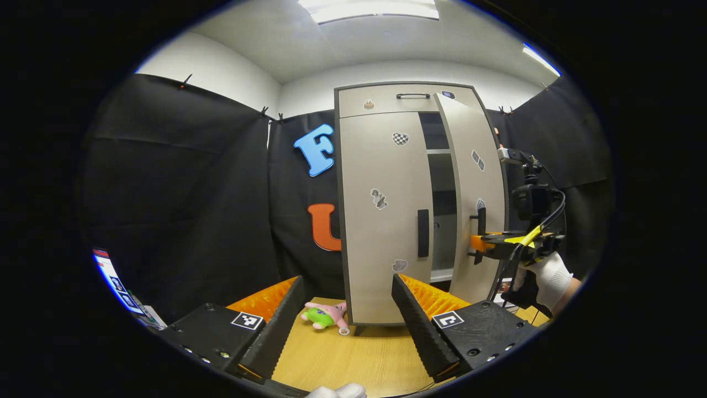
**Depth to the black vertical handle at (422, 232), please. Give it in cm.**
43.8 cm.

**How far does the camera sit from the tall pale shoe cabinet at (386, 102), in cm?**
46.6 cm.

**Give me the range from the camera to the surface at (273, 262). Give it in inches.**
35.9 in.

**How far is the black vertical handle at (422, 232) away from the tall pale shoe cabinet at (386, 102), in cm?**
45.5 cm.

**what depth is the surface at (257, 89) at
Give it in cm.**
118.0 cm.

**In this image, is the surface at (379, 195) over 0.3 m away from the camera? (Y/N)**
Y.

